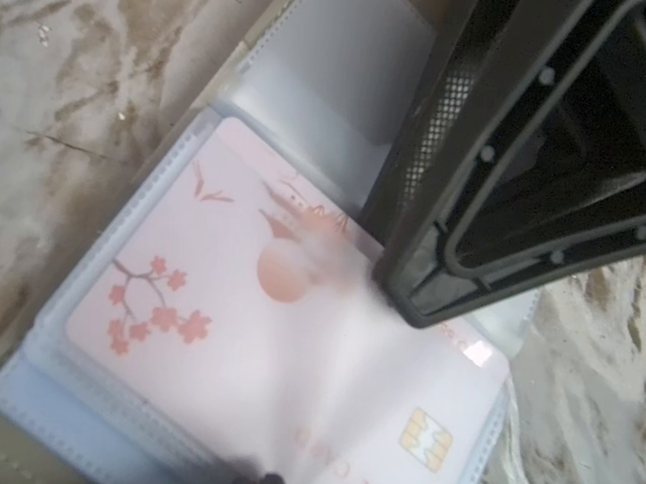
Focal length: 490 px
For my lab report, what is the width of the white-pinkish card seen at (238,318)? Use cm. The real-world width of the white-pinkish card seen at (238,318) is close to 4.5cm.
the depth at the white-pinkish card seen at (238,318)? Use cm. The depth of the white-pinkish card seen at (238,318) is 9.8cm.
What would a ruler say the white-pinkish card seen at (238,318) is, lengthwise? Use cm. A ruler laid along the white-pinkish card seen at (238,318) would read about 8.3cm.
